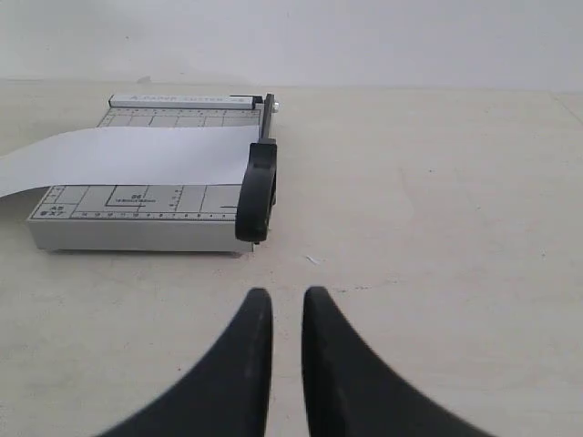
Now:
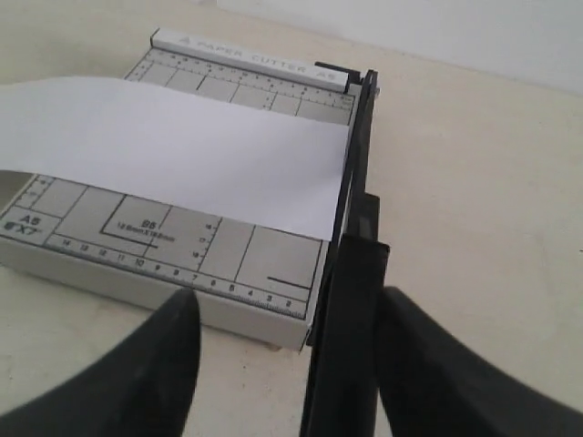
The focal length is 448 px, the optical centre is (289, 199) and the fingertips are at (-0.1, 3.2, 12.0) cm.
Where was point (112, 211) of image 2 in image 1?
[110, 194]
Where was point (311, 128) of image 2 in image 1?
[233, 131]
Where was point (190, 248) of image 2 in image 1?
[167, 202]
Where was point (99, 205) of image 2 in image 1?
[100, 193]
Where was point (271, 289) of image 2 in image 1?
[224, 212]
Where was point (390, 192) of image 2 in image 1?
[297, 164]
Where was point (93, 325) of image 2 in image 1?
[111, 269]
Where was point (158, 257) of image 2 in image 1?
[147, 210]
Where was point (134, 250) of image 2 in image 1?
[130, 210]
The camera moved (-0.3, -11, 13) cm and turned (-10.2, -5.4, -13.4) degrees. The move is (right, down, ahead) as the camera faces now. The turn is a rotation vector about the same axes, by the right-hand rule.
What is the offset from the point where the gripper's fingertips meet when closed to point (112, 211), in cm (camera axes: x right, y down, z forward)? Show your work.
In image 1: (110, 194)
Lens distortion: small
Without the rotation = (110, 194) rotated by (10.2, 5.4, 13.4) degrees = (168, 79)
Shift in y = 79 - 211 = -132 px
Pixels from centre = 79 - 199 = -120 px
Depth = (focal length · move down - pixels from centre · move ahead) / shift = (448 · (-11) - (-120) · 13) / (-132) = (-4928 - (-1560)) / (-132) = -3368 / (-132) = 25.5 cm
Right of the camera = (x - centre x) · depth / focal length = (112 - 289) · 25.5 / 448 = -10.1 cm
Down from the camera = (y - centre y) · depth / focal length = (211 - 199) · 25.5 / 448 = 0.7 cm
Offset = (right, down, depth) - fingertips = (-10.1, 0.7, 25.5) - (-0.1, 3.2, 12.0) = (-10.0, -2.5, 13.5) cm
Between the fingers? no
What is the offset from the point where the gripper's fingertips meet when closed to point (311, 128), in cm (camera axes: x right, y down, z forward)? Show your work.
In image 1: (233, 131)
Lens distortion: small
Without the rotation = (233, 131) rotated by (10.2, 5.4, 13.4) degrees = (301, 41)
Shift in y = 41 - 128 = -87 px
Pixels from centre = 41 - 199 = -158 px
Depth = (focal length · move down - pixels from centre · move ahead) / shift = (448 · (-11) - (-158) · 13) / (-87) = (-4928 - (-2054)) / (-87) = -2874 / (-87) = 33.0 cm
Right of the camera = (x - centre x) · depth / focal length = (311 - 289) · 33.0 / 448 = 1.6 cm
Down from the camera = (y - centre y) · depth / focal length = (128 - 199) · 33.0 / 448 = -5.2 cm
Offset = (right, down, depth) - fingertips = (1.6, -5.2, 33.0) - (-0.1, 3.2, 12.0) = (1.7, -8.4, 21.0) cm
Between the fingers? no
